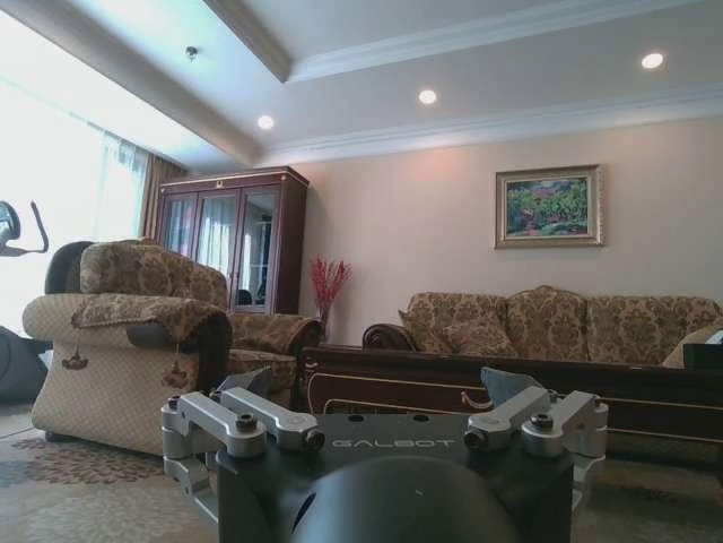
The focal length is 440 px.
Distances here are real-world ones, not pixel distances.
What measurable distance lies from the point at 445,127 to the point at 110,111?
291.5cm

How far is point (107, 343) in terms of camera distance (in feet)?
5.990

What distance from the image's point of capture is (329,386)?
1.757 meters

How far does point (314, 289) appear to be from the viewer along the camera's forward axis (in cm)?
426.8

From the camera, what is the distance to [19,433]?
6.928 ft

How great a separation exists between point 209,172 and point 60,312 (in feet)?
11.043

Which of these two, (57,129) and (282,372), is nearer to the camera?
(282,372)

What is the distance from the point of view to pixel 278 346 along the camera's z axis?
8.051 feet

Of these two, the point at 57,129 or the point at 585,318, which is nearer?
the point at 585,318

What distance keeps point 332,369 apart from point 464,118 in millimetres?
2973

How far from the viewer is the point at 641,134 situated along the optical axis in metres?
3.395

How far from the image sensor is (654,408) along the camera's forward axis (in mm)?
1334

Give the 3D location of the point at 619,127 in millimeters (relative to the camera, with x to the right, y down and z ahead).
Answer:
(2080, -1164, 3460)

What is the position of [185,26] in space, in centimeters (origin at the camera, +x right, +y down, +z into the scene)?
(-113.8, -165.6, 292.4)

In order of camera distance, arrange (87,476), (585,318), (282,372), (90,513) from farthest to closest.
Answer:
(585,318), (282,372), (87,476), (90,513)

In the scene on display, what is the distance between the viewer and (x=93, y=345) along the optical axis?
198.9 centimetres

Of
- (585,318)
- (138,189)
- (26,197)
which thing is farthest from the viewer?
(138,189)

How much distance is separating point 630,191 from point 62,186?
473.9 centimetres

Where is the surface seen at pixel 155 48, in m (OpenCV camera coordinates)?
(-1.459, -1.645, 3.181)

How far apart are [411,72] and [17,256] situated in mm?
2984

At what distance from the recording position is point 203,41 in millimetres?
3073

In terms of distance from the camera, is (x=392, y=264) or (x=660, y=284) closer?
(x=660, y=284)

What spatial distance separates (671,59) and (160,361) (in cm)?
365.9
